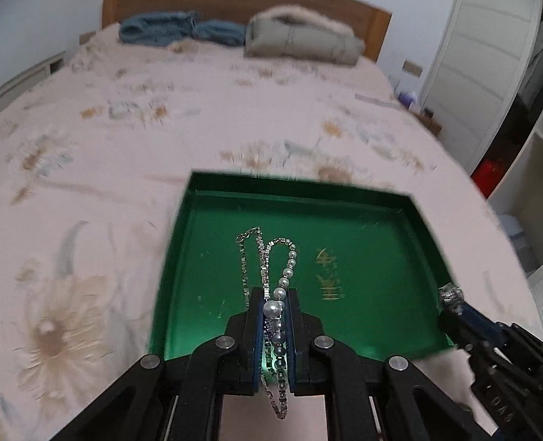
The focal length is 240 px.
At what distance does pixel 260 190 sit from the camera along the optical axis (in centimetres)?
29.2

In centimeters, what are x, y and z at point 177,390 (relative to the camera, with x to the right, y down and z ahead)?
(-3.3, 5.9, 6.5)

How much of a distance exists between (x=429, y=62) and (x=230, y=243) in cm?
194.1

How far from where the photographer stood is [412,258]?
271 mm

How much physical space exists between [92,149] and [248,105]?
33.7 centimetres

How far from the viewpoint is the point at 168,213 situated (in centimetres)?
25.3

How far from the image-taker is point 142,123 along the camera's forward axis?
0.383m

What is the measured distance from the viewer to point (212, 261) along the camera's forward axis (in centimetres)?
22.7

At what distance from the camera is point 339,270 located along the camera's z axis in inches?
9.55

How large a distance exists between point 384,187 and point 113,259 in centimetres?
38.8

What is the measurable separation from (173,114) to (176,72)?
383 mm

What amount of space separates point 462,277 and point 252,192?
31.5cm

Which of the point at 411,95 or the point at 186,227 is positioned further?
the point at 411,95

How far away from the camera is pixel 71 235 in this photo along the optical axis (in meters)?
0.205

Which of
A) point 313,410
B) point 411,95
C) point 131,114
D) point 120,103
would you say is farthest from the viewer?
point 411,95

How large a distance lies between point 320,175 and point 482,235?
0.348 metres

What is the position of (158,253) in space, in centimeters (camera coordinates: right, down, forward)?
(-10.9, 3.1, 21.7)

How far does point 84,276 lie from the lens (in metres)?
0.181

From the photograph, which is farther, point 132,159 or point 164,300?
point 132,159

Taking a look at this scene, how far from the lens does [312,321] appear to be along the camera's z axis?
0.097m

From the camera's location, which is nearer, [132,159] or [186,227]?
[186,227]

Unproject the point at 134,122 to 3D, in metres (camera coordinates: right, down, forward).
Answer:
(-0.262, -0.190, 0.385)

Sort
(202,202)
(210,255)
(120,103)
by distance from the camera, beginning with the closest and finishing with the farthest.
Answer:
(210,255) < (202,202) < (120,103)
